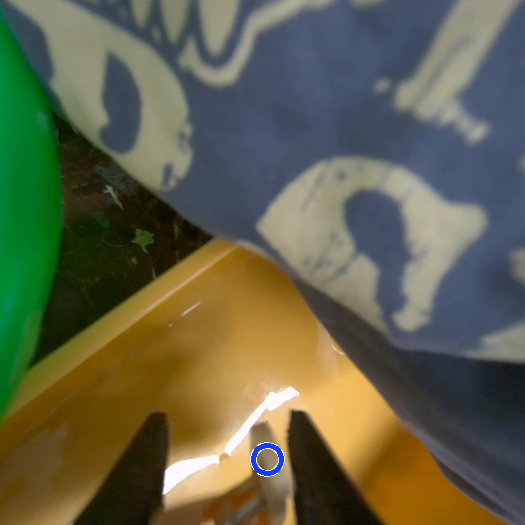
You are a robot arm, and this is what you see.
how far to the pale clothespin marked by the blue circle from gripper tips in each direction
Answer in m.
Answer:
Right by 0.012 metres, down by 0.000 metres and back by 0.009 metres.
